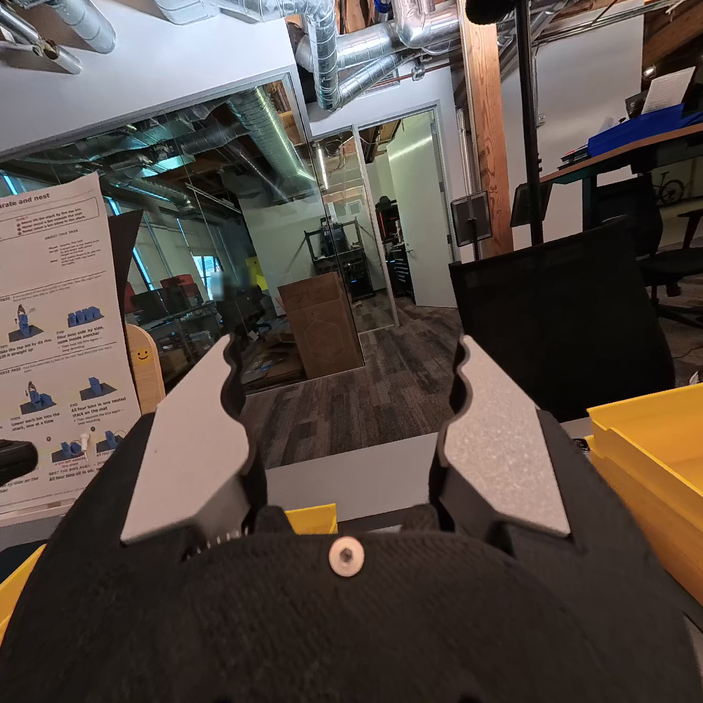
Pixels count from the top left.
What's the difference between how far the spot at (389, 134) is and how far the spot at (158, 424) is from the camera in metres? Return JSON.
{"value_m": 3.96}

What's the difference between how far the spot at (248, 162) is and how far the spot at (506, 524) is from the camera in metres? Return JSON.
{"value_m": 4.55}

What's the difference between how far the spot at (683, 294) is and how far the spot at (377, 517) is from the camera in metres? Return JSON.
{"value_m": 2.16}

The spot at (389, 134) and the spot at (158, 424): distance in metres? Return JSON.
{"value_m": 5.00}

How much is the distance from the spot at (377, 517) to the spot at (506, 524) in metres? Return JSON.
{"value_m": 0.41}

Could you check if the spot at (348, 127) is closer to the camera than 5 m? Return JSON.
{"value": true}

